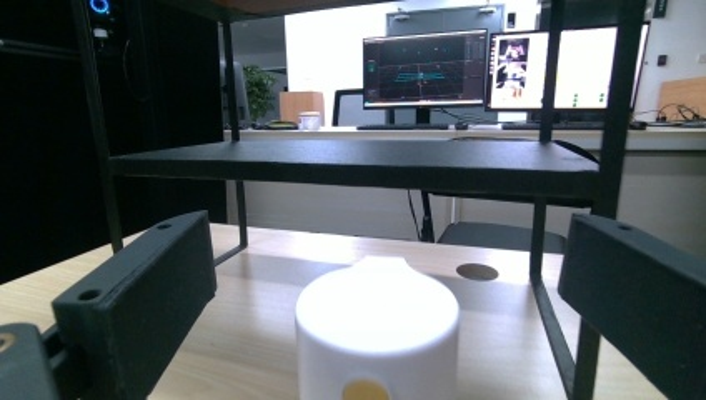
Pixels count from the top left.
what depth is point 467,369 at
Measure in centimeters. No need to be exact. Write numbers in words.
thirty-one centimetres
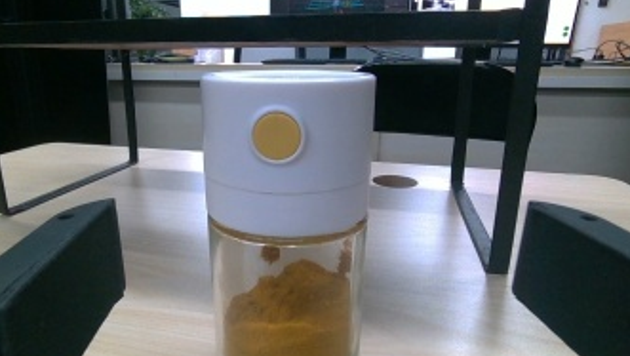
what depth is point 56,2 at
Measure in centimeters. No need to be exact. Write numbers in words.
one hundred forty-two centimetres
